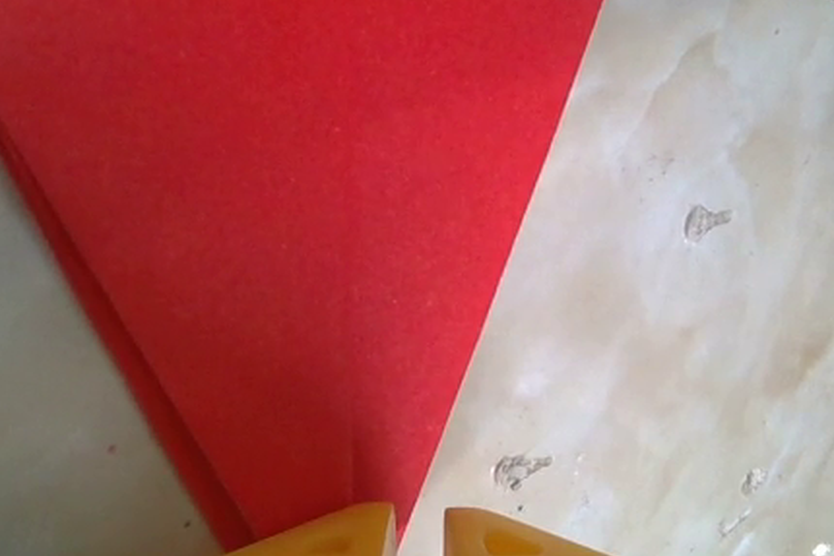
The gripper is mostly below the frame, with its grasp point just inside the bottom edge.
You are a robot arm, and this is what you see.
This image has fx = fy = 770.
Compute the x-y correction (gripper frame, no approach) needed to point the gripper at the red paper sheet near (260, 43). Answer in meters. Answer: left 0.016 meters, up 0.058 meters
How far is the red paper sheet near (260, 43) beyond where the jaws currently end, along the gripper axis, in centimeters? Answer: roughly 0.8 centimeters
